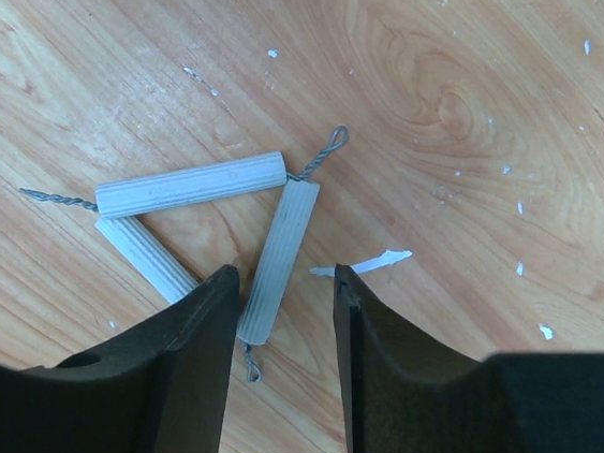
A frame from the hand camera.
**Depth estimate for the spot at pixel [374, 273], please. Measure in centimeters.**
15.6

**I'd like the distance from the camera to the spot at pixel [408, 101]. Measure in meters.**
0.145

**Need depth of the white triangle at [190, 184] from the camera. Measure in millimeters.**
141

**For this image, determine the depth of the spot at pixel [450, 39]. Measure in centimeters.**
14.2

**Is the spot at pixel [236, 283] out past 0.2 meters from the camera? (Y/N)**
N

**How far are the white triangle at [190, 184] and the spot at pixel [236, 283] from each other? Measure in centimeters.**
3.4

